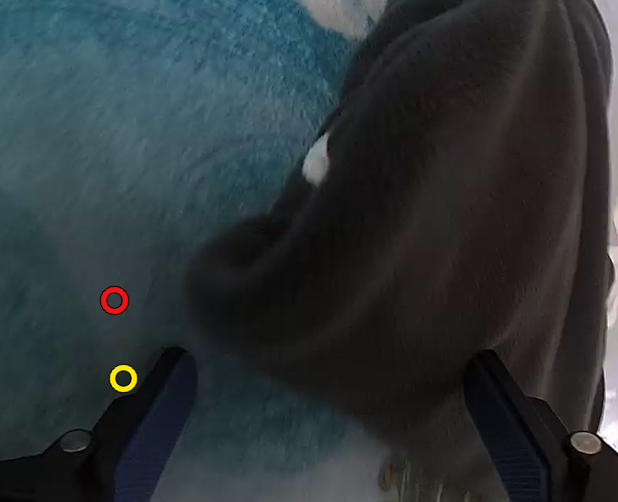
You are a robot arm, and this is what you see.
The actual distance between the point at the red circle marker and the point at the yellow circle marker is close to 2 cm.
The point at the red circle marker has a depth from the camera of 10 cm.
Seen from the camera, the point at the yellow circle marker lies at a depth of 11 cm.
